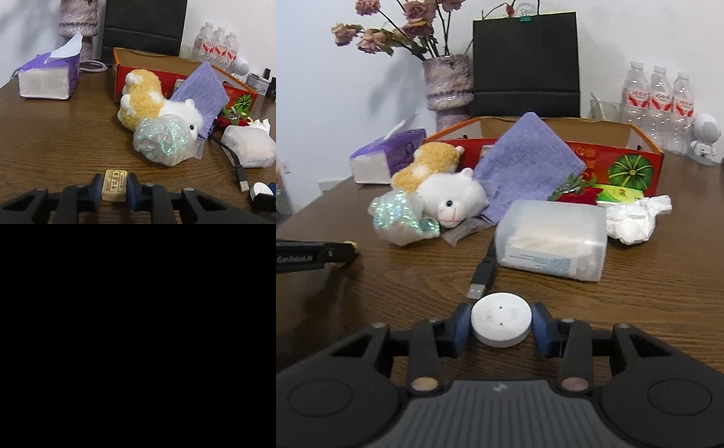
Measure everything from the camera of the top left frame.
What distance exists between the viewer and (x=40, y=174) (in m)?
0.160

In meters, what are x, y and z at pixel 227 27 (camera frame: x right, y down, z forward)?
(0.405, -0.383, 0.661)

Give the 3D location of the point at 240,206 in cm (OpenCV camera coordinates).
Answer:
(12.5, 10.4, 16.3)

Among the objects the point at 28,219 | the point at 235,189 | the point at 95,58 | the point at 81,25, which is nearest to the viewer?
the point at 28,219

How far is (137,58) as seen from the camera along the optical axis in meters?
0.514

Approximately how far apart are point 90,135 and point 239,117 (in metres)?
0.259

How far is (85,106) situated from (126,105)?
10.6 cm

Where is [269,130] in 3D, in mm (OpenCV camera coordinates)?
(269, 28, 292)

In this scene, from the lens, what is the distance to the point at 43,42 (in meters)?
0.607

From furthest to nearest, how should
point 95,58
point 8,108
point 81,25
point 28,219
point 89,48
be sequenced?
1. point 95,58
2. point 89,48
3. point 81,25
4. point 8,108
5. point 28,219

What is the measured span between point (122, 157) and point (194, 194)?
0.130 meters

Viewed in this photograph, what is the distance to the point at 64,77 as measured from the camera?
0.290 metres

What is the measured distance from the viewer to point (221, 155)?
243 millimetres

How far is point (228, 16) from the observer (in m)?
0.636

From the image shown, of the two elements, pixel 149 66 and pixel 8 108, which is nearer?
pixel 8 108

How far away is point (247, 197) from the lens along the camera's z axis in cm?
17.5

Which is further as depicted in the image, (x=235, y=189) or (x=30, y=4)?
(x=30, y=4)

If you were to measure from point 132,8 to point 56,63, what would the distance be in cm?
35.6

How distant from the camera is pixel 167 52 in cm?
58.1

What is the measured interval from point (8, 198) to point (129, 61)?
0.466 metres

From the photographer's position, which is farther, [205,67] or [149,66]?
[149,66]

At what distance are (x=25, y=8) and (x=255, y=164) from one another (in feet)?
2.768

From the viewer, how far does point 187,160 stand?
0.221 m
